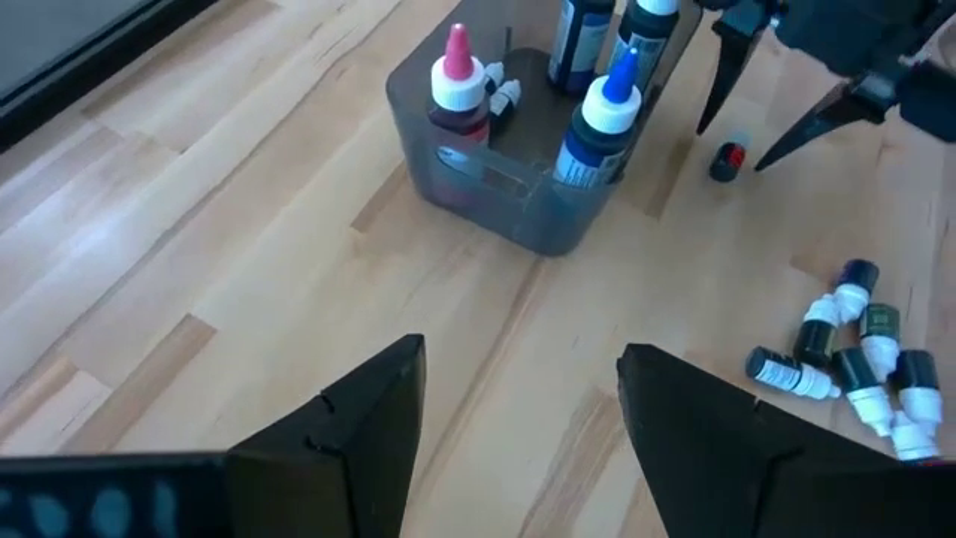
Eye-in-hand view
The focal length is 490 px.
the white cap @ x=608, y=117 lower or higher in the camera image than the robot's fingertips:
higher
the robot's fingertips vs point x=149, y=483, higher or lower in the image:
higher
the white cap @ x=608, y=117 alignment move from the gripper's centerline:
right by 5.4 centimetres, up by 4.7 centimetres
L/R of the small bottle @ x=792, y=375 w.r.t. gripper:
right
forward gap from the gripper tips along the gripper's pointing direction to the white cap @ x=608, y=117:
16.4 centimetres
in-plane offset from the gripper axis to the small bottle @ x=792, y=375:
right by 16.8 centimetres, down by 9.4 centimetres
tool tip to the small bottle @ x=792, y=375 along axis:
14.4 centimetres
